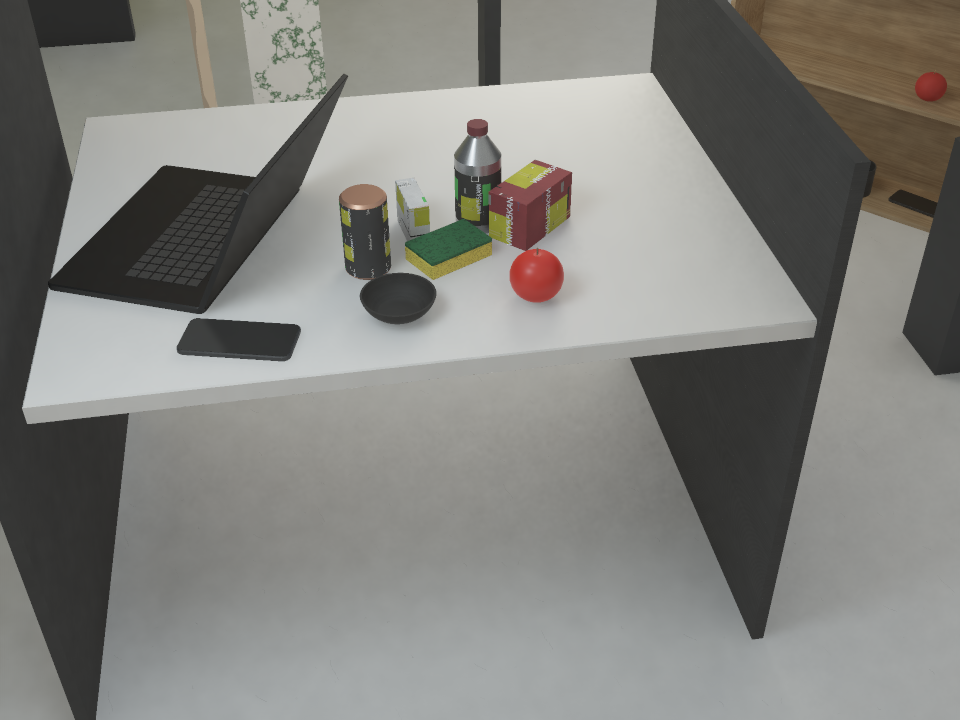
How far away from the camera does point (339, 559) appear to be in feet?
6.95

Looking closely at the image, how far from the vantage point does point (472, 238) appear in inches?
65.98

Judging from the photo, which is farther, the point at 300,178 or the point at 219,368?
the point at 300,178

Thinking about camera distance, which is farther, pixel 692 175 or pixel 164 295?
pixel 692 175

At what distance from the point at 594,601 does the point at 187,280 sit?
2.983 feet

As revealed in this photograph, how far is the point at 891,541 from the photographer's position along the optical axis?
7.027 ft

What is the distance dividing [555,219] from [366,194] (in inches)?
12.06

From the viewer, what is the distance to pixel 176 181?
6.064ft

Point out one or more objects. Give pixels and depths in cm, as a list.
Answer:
- can (365, 231): 159.3 cm
- sponge (448, 249): 165.4 cm

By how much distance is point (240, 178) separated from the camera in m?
1.85

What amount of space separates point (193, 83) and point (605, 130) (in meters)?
2.10

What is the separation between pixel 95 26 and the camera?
3.91 m

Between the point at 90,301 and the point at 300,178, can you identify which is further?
the point at 300,178

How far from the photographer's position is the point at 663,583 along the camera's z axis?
206.7cm

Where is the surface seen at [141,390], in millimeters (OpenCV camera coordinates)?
(-425, 38, 1459)

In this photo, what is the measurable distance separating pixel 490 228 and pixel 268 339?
39.1 centimetres

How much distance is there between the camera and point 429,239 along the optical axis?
167.5 centimetres

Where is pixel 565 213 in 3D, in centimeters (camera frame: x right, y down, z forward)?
(13.0, -22.2, 176.0)
